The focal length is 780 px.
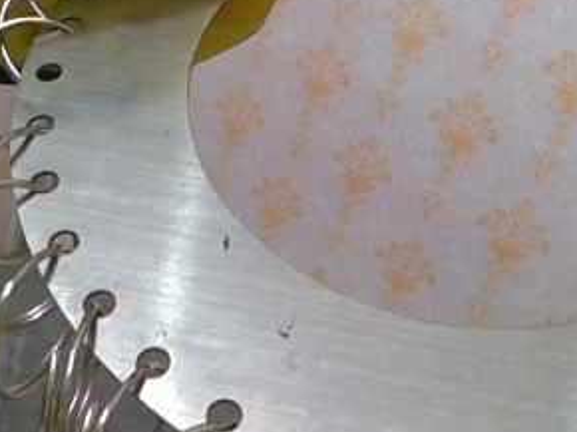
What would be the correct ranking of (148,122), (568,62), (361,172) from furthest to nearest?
(361,172) > (568,62) > (148,122)

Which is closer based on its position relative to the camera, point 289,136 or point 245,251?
point 245,251

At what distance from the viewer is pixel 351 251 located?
0.689 m

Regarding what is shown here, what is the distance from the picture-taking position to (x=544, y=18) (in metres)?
0.601

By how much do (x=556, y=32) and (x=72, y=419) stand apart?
57.1 cm

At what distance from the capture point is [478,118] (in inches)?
24.72

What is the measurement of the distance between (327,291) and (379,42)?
23.55 inches

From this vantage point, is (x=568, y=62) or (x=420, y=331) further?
(x=568, y=62)

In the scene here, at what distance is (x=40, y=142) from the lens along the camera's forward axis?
0.117m

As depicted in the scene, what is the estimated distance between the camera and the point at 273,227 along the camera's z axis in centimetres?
73.3

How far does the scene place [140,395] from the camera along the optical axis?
0.094m

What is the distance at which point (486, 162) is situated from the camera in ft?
2.045

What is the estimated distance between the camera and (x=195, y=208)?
11.0cm

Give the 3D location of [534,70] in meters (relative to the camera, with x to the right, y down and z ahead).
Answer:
(0.185, -0.108, 0.604)

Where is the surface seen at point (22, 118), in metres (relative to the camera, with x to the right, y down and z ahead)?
(-0.041, -0.015, 0.120)

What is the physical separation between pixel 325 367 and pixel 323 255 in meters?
0.609

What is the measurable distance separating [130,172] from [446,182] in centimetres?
55.0

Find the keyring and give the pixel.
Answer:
[227,327]
